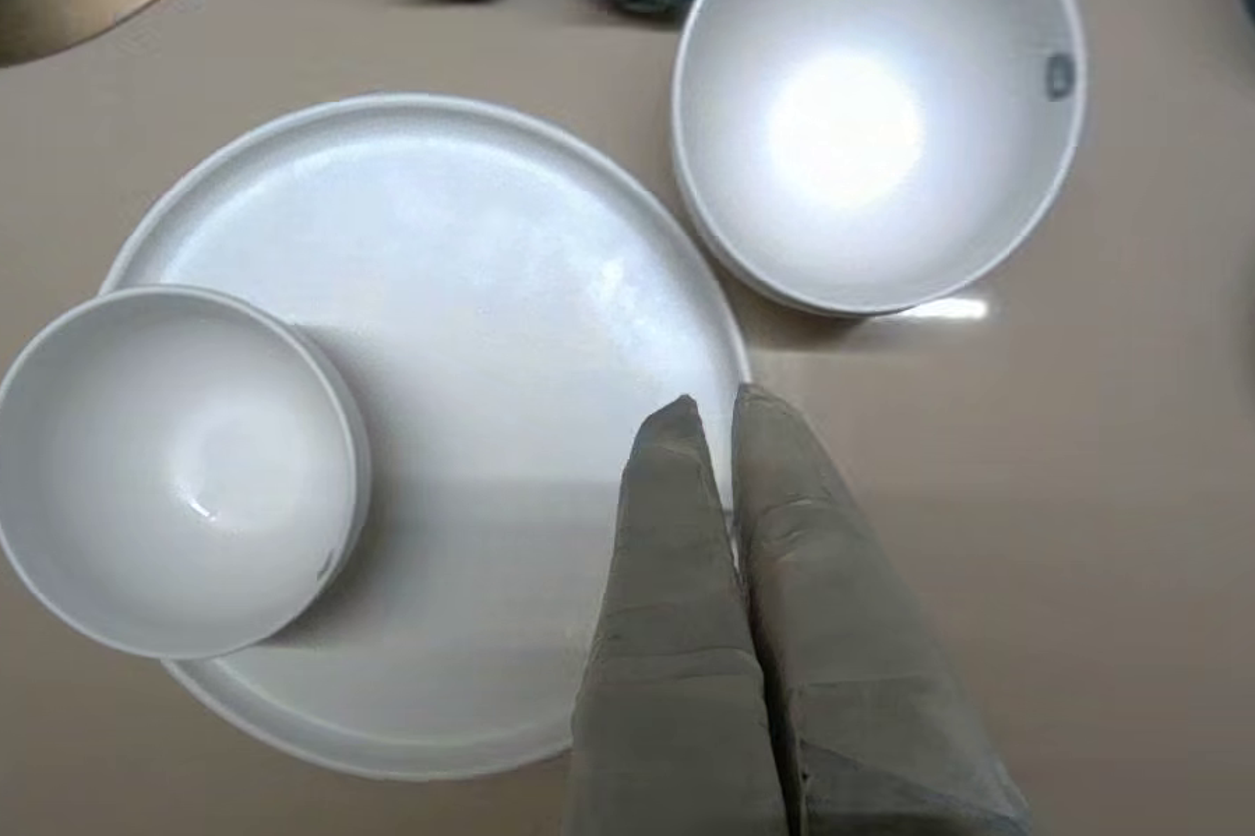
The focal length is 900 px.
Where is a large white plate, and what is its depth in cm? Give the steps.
Pixel: (500, 286)
Endpoints: (388, 96), (499, 769)
Size in pixels = sqrt((499 - 388)^2 + (769 - 96)^2) = 682 px
Actual size: about 25.0 cm
Distance from the camera = focal length * actual size / size in pixels = 900 * 25.0 / 682 = 33.0 cm
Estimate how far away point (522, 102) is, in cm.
33.2
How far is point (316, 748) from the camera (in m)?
0.34
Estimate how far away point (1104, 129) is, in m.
0.33
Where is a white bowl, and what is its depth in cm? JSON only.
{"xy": [878, 91], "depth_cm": 28.5}
